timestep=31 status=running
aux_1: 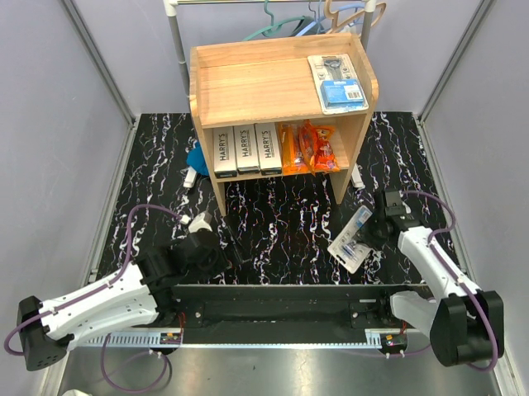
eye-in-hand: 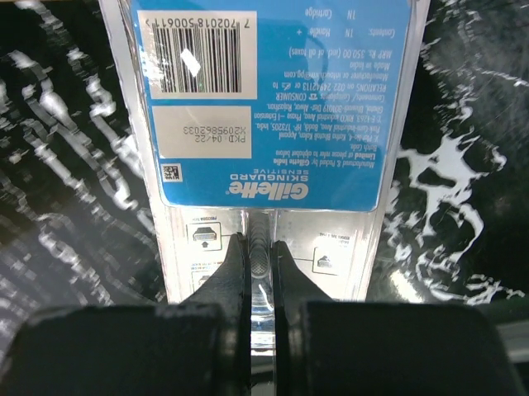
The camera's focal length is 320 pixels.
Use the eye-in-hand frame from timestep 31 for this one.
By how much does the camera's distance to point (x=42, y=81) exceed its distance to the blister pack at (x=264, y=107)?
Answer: 104 millimetres.
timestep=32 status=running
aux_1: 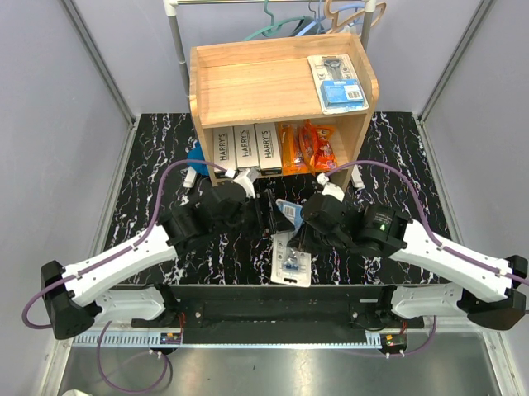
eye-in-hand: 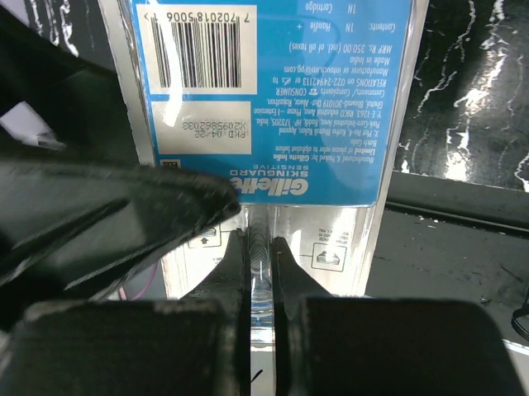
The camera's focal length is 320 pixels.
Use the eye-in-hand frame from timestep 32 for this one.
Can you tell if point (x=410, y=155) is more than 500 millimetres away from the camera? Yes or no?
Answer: No.
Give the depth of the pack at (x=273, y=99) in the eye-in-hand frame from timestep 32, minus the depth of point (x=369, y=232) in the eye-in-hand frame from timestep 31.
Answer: -42 millimetres.
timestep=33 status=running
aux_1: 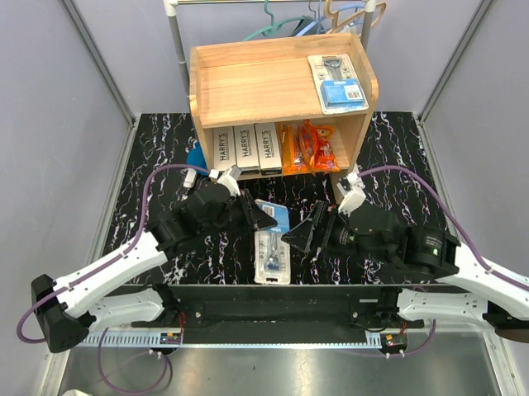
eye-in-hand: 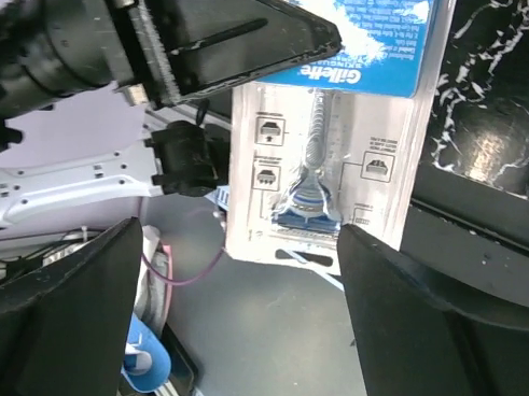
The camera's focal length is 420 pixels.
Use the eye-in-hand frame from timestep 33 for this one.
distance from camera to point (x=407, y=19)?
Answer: 182 millimetres.
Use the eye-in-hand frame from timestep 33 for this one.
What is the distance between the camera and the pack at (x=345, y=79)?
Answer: 199 millimetres.
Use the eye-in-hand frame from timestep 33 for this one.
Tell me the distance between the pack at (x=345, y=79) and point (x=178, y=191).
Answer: 350 millimetres.
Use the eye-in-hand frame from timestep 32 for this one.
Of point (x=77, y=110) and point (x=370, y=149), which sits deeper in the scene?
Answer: Point (x=77, y=110).
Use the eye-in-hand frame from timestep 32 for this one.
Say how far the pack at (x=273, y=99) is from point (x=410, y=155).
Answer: 263 millimetres.
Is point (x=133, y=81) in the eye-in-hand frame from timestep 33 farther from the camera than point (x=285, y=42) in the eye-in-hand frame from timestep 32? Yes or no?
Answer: Yes.
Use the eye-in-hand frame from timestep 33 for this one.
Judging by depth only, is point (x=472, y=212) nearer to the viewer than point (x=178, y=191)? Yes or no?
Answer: Yes.
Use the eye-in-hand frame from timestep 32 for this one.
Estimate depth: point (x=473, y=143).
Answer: 292 millimetres.
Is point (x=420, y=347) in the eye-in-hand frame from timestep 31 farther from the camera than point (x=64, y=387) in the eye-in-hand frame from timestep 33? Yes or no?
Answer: No.
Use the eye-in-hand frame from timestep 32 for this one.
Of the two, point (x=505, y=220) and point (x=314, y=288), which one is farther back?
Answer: Point (x=505, y=220).
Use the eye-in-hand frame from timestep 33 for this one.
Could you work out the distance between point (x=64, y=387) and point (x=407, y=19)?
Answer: 183 millimetres.
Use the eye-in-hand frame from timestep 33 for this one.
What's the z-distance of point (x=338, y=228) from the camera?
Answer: 247 millimetres.
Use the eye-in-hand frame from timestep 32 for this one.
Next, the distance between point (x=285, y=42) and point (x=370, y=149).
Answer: 43 millimetres.
